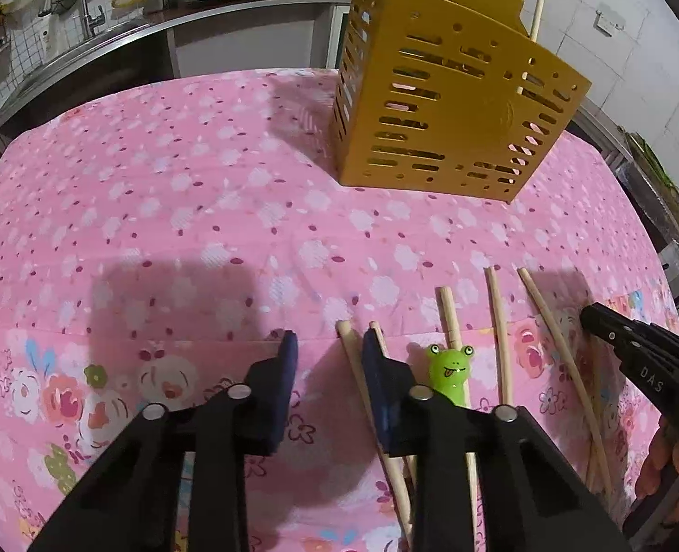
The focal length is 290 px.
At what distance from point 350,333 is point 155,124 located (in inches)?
9.26

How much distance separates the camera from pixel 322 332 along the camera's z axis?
13.3 cm

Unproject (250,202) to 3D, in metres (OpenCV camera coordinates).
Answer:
(-0.053, -0.043, 0.160)

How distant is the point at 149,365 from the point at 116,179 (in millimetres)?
143

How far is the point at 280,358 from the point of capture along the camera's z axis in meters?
0.096

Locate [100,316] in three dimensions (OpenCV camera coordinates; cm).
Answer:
(-12.7, 2.3, 11.2)

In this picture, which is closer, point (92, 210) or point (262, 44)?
point (92, 210)

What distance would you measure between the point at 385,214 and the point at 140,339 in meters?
0.156

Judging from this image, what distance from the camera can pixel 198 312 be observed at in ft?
0.415

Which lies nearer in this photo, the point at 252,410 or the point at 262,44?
the point at 252,410

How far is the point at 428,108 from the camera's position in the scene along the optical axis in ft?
0.430

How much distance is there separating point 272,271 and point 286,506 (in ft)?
0.377

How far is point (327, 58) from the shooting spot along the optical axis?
2.965ft

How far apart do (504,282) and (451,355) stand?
80 mm

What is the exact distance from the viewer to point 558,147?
0.990 feet

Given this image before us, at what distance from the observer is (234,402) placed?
0.071 metres

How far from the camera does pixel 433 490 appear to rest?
4.5cm

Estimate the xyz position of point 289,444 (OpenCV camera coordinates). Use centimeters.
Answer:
(-2.1, 7.3, 10.8)

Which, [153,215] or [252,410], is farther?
[153,215]

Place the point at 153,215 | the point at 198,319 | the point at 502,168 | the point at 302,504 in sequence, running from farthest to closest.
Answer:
the point at 502,168, the point at 153,215, the point at 198,319, the point at 302,504

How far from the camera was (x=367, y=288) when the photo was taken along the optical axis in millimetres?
147

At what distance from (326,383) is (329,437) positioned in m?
0.025

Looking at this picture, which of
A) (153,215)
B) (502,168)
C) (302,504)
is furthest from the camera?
(502,168)
